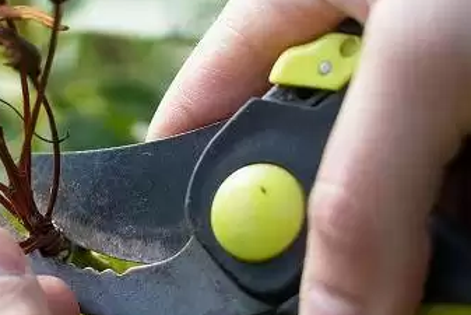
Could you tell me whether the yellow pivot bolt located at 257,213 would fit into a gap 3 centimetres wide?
Yes

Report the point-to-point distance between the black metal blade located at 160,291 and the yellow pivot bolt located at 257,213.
2.7 centimetres

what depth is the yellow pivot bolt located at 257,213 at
39.0 centimetres

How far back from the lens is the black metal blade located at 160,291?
39.9 centimetres

